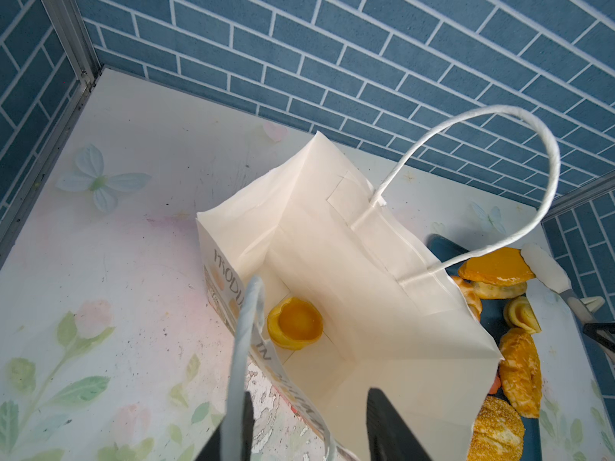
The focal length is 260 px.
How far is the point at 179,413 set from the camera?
316mm

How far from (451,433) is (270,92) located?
57.7 cm

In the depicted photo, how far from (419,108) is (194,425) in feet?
2.123

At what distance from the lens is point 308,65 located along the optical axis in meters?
0.500

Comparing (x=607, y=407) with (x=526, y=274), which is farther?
(x=607, y=407)

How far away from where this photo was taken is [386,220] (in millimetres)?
192

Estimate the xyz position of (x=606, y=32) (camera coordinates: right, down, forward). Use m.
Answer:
(0.463, -0.285, 0.423)

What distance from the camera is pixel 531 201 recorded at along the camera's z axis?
797 millimetres

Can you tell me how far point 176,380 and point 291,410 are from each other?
0.161 m

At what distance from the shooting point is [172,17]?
1.487ft

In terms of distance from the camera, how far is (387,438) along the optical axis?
65 mm

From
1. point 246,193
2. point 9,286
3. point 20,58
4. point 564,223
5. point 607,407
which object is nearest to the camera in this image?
point 246,193

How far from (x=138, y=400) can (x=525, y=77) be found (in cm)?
77.6

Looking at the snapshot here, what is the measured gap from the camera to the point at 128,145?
44.9 cm

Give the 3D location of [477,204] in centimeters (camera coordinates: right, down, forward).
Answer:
(45.6, -6.2, 69.4)

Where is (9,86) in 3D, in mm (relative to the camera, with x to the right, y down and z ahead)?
(-415, -188, 382)

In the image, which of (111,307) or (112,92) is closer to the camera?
(111,307)

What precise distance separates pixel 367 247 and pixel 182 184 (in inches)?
14.25

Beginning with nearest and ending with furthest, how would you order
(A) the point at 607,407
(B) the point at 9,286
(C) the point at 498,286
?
(B) the point at 9,286 → (C) the point at 498,286 → (A) the point at 607,407

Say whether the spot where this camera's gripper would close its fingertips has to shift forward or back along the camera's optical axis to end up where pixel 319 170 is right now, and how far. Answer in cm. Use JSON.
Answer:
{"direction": "forward", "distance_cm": 12.0}

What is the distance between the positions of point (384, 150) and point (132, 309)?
23.70 inches

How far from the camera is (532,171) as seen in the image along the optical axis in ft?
2.251

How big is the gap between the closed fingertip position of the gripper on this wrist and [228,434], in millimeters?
32

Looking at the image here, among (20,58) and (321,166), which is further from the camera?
(20,58)

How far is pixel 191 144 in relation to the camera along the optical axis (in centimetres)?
48.8

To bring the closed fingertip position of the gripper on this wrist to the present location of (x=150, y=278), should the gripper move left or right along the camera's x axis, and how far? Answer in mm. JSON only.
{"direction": "left", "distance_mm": 228}

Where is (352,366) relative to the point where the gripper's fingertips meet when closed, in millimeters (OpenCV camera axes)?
(65, 125, 269)
